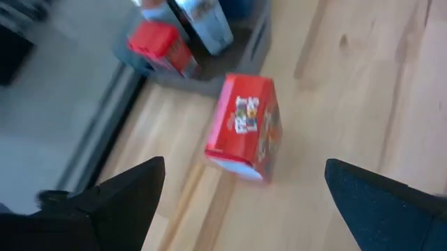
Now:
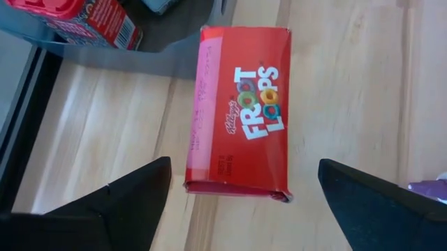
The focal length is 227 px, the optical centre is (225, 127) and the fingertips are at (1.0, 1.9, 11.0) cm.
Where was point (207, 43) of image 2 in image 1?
[227, 83]
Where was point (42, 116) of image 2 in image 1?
[125, 120]
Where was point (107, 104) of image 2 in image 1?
[170, 114]
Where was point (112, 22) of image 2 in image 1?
[182, 60]
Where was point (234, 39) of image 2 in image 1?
[242, 83]
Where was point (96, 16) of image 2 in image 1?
[174, 56]
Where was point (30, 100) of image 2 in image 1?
[122, 107]
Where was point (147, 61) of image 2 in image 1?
[200, 87]
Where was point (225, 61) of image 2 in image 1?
[235, 94]
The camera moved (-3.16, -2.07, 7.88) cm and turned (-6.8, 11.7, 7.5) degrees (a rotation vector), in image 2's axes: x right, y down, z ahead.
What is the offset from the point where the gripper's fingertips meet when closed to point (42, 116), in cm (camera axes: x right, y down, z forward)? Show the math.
In image 1: (125, 120)
Lens distortion: small, but the parallax is too slight for a reliable depth
Depth by eye ≈ 24.4 cm
Right of the camera ≈ -19.9 cm
Down from the camera ≈ -1.3 cm
Offset = (right, down, depth) - fingertips = (-19.9, -1.3, 24.4) - (1.0, 1.9, 11.0) = (-20.9, -3.2, 13.4) cm
Between the fingers? no
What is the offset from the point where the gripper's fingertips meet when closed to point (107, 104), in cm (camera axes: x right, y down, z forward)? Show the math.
In image 1: (170, 114)
Lens distortion: small
Without the rotation = (170, 114) rotated by (6.8, -11.7, -7.5) degrees = (113, 96)
Parallax in y = 96 - 104 = -8 px, too small to triangulate
Depth by eye ≈ 23.5 cm
Right of the camera ≈ -12.4 cm
Down from the camera ≈ -2.4 cm
Offset = (right, down, depth) - fingertips = (-12.4, -2.4, 23.5) - (1.0, 1.9, 11.0) = (-13.4, -4.3, 12.5) cm
Between the fingers? no
